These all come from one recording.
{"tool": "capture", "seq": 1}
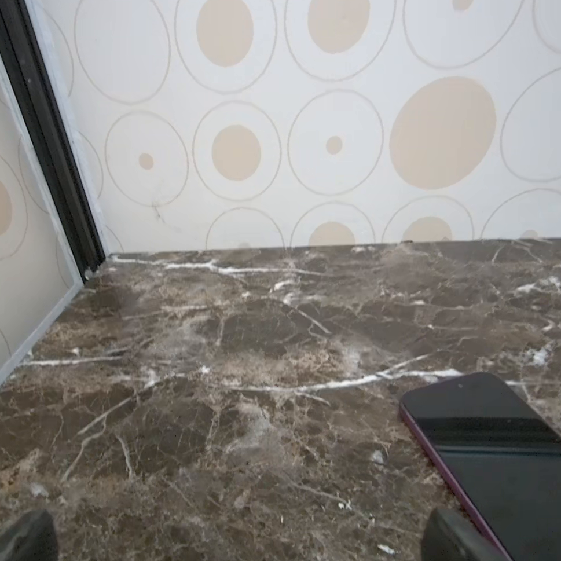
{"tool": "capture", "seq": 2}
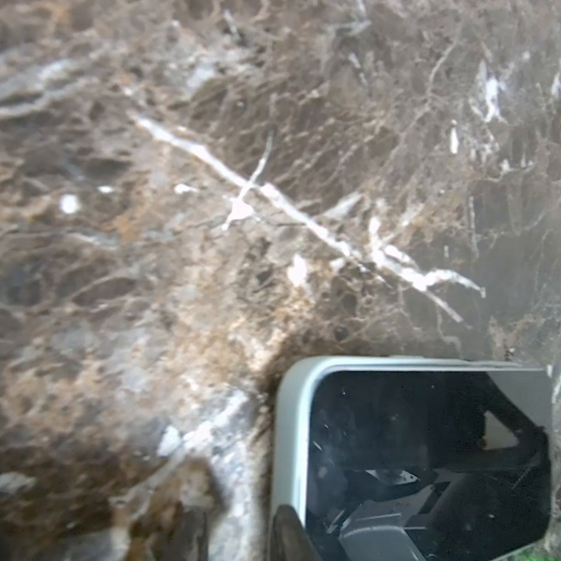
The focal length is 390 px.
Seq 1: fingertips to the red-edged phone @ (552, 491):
197mm
